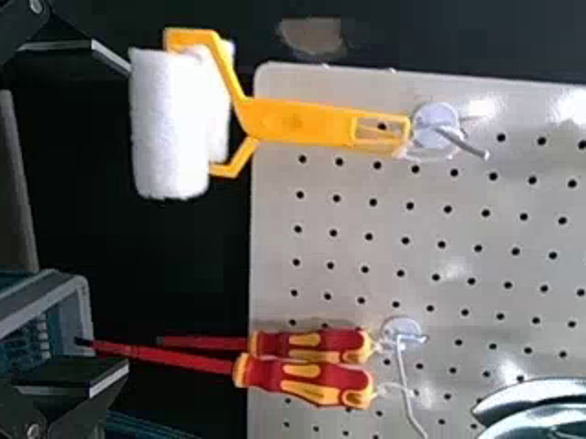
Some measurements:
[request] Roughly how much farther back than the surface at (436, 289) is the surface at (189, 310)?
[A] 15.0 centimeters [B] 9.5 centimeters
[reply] [B] 9.5 centimeters
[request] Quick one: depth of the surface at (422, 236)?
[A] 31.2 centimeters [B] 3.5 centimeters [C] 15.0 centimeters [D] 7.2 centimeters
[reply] [A] 31.2 centimeters
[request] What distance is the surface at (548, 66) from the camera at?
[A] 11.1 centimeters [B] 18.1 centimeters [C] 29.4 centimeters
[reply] [C] 29.4 centimeters
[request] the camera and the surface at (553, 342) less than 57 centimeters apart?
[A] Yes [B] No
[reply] [A] Yes
